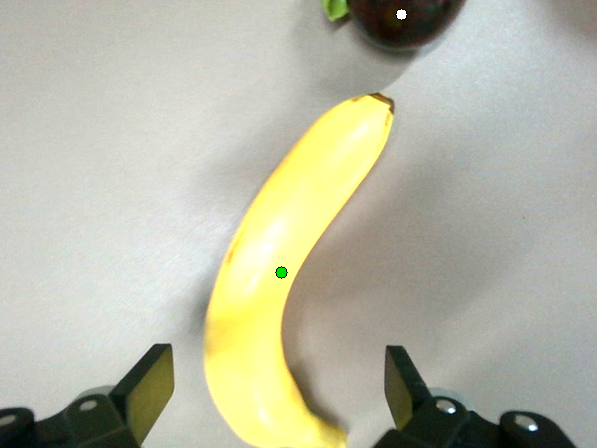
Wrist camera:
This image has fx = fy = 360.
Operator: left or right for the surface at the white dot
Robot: Right.
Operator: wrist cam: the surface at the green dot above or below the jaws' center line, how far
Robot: 4.2 cm up.
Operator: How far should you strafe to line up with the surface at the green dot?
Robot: 0.1 cm to the right.
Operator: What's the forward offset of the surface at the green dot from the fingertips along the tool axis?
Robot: About 0.6 cm.
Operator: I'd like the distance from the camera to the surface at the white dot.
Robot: About 15.1 cm.
